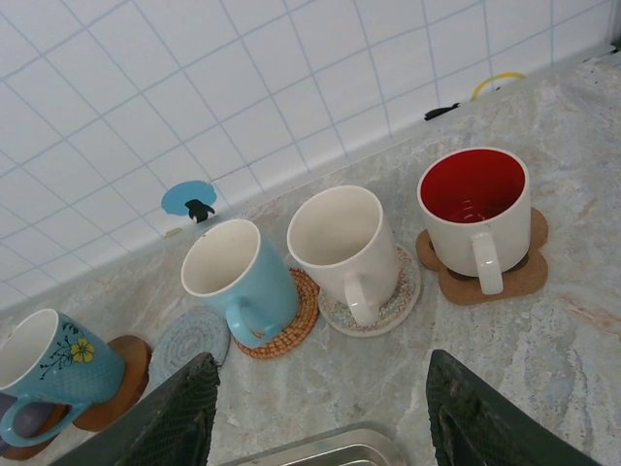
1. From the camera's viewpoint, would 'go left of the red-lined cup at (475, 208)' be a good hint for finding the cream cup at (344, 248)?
yes
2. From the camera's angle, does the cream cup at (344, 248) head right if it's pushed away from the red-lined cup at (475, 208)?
no
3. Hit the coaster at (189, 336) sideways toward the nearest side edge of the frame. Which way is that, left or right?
left
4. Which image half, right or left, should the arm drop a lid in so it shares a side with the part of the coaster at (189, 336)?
left
